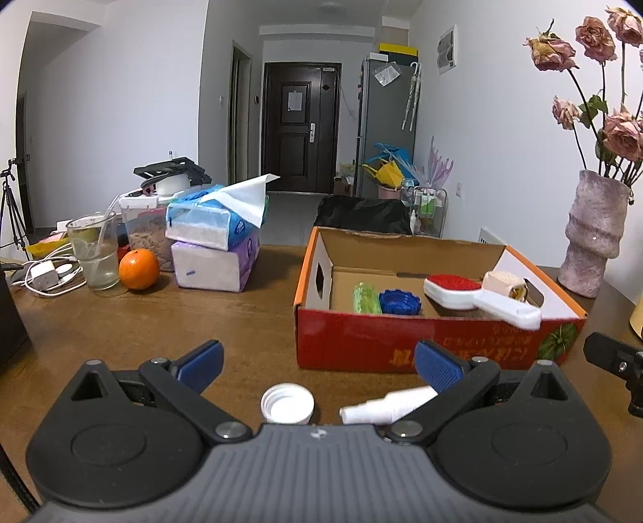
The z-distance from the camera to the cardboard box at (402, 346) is 25.2 centimetres.
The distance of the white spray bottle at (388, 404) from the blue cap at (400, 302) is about 16.3 centimetres.
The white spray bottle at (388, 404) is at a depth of 20.8 centimetres.
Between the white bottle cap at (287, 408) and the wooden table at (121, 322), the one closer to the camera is the white bottle cap.
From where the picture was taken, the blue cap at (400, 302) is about 35.2 centimetres away.
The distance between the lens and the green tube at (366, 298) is 34.8 centimetres.
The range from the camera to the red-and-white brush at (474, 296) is 29.4 centimetres.
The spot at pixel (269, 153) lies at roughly 436.4 centimetres from the camera.
